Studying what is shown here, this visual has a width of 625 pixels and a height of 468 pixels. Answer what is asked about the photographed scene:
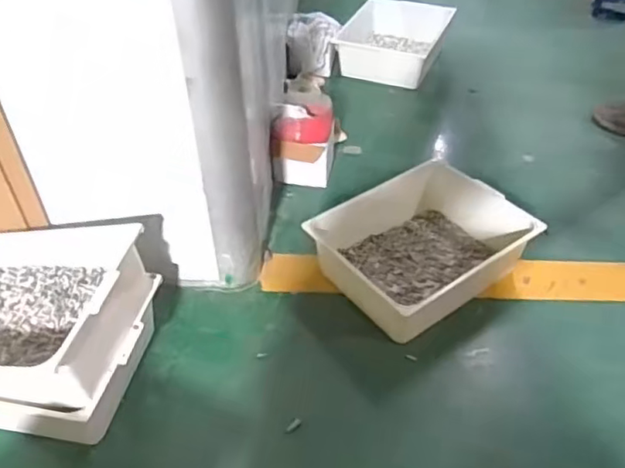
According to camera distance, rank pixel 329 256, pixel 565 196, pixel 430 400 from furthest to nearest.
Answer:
1. pixel 565 196
2. pixel 329 256
3. pixel 430 400

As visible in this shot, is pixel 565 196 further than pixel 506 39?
No

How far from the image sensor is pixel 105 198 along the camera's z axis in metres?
1.061

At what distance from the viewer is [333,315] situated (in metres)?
1.055

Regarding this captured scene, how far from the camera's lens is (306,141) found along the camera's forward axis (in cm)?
133.9

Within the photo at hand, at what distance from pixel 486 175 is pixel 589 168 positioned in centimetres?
22.9

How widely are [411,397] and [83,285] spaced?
561 mm

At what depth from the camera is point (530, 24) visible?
6.596 ft

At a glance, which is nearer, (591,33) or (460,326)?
(460,326)

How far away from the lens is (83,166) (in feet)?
3.359

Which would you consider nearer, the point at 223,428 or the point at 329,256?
the point at 223,428

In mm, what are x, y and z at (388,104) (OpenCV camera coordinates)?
(212, -359, 1663)

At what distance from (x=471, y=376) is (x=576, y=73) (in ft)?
3.795

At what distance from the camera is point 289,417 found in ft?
3.080

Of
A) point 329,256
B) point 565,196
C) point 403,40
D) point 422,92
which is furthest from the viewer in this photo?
point 403,40

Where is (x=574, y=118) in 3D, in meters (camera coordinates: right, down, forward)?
(0.686, -0.302, 1.566)

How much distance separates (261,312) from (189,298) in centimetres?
14.5

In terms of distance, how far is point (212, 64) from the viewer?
86.1 cm

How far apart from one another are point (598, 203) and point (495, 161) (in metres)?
0.275

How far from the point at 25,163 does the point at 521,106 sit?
128.0cm

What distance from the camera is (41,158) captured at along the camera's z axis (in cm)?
99.5

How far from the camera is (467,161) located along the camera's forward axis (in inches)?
59.71

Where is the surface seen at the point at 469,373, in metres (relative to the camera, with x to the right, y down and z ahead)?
(0.262, 0.233, 1.000)
